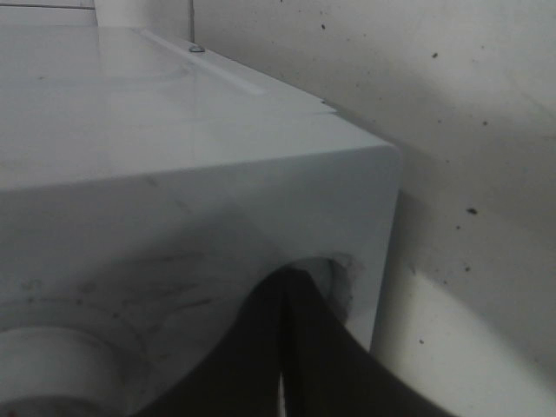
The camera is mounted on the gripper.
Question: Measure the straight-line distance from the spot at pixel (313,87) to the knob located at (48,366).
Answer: 13.8 cm

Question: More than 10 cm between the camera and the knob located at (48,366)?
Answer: no

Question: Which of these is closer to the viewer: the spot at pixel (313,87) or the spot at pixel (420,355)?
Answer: the spot at pixel (420,355)

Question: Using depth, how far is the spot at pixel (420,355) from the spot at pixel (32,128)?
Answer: 12.9 cm

